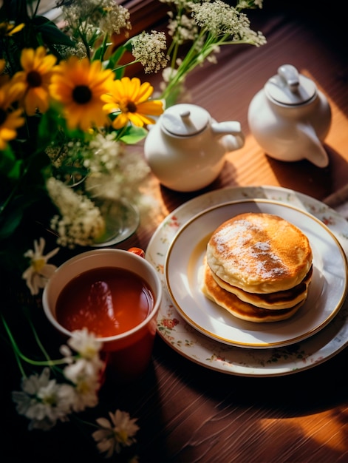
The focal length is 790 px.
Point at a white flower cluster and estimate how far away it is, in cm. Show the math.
Position in the image: (67, 393)
Edges: (29, 428), (101, 343)
Span in pixels = sqrt((101 - 29)^2 + (428 - 343)^2) = 111 px
Physical span: about 7.1 cm
Depth = focal length * physical span / span in pixels = 790 * 7.1 / 111 = 50.5 cm
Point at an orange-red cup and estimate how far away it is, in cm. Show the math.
Position in the image: (125, 342)
Edges: (83, 252), (144, 370)
Span in pixels = sqrt((144 - 83)^2 + (370 - 252)^2) = 133 px
Physical span: about 10.3 cm
Depth = focal length * physical span / span in pixels = 790 * 10.3 / 133 = 61.2 cm
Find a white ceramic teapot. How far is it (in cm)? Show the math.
Position in the image: (291, 117)
Edges: (278, 69), (318, 166)
Span in pixels = sqrt((318 - 278)^2 + (166 - 69)^2) = 105 px
Physical span: about 10.2 cm
Depth = focal length * physical span / span in pixels = 790 * 10.2 / 105 = 76.7 cm
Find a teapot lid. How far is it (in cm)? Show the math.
Position in the image: (290, 86)
Edges: (266, 83), (315, 91)
Span in pixels = sqrt((315 - 266)^2 + (91 - 83)^2) = 50 px
Physical span: about 4.8 cm
Depth = focal length * physical span / span in pixels = 790 * 4.8 / 50 = 75.8 cm
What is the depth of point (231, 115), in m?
0.848
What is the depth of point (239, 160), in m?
0.814
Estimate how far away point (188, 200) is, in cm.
77.5
